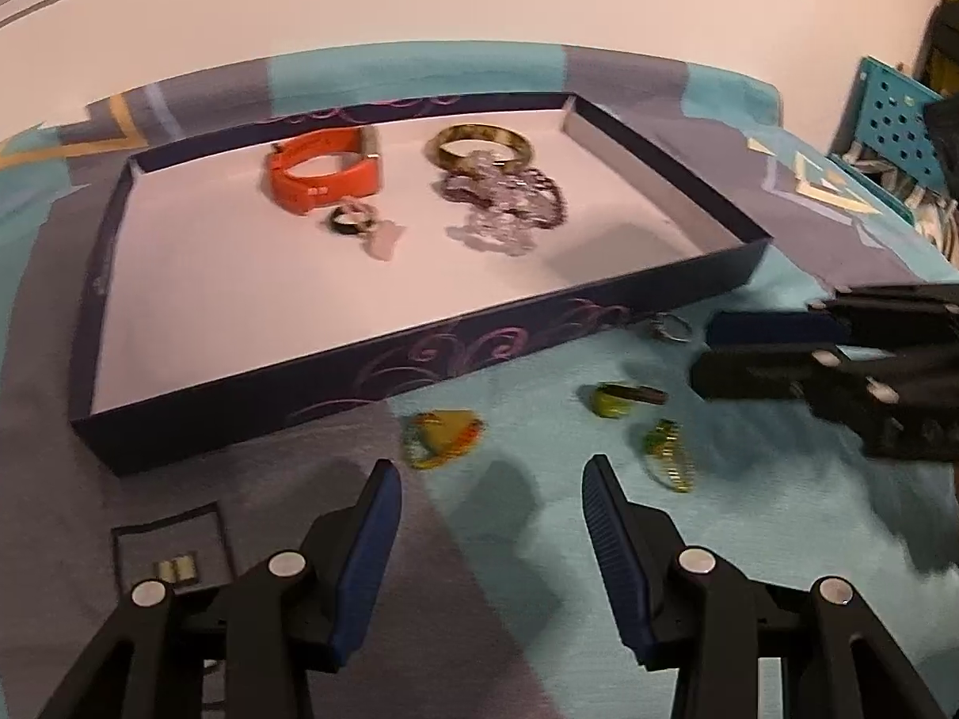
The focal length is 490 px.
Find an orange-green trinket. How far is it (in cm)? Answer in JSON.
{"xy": [443, 439], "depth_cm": 14.4}
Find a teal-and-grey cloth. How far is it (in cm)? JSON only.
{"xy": [717, 515], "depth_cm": 14.3}
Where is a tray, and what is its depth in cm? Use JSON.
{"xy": [407, 367], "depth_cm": 15.0}
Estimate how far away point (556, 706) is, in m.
0.10
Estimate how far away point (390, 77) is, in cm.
32.5
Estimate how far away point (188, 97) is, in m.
0.26
